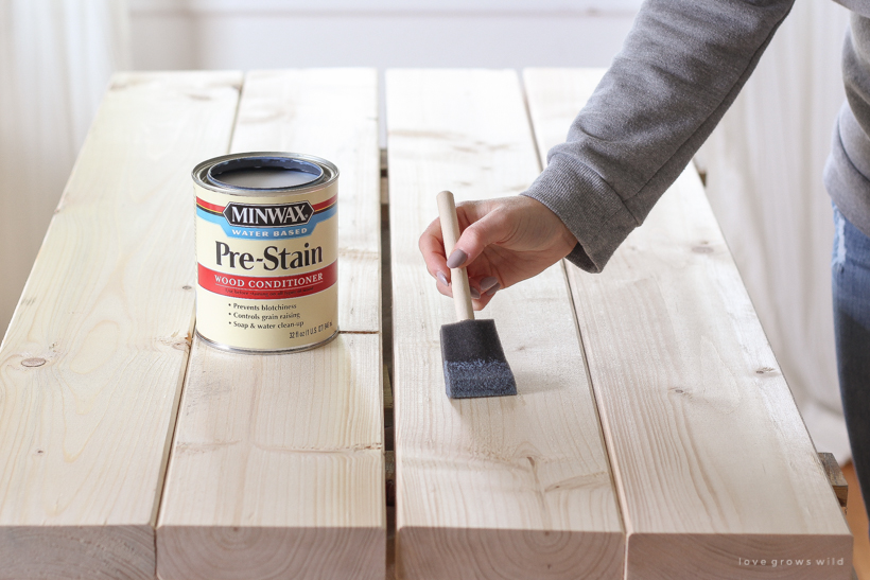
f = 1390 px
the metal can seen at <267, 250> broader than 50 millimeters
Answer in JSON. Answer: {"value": true}
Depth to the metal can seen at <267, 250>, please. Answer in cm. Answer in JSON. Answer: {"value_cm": 100.9}
